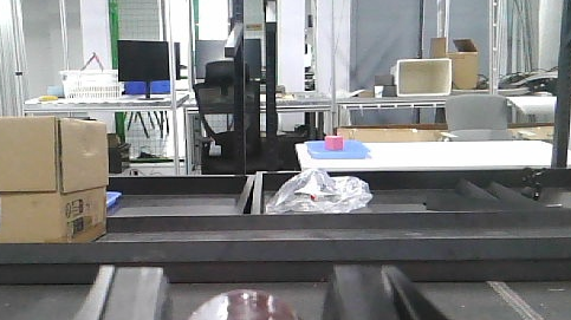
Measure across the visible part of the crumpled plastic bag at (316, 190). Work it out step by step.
Real size ≈ 25.5 cm
Edges: (275, 191), (369, 189)
Size in pixels = √((369 − 275)² + (191 − 189)²) = 94 px
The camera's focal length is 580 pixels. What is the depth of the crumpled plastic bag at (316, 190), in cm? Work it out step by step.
Depth = focal length × real size / size in pixels = 580 × 25.5 / 94 = 157.3 cm
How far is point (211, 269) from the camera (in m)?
0.99
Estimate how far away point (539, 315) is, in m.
0.84
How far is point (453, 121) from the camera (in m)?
2.89
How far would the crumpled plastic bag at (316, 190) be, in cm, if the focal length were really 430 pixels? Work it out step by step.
Depth = focal length × real size / size in pixels = 430 × 25.5 / 94 = 116.6 cm
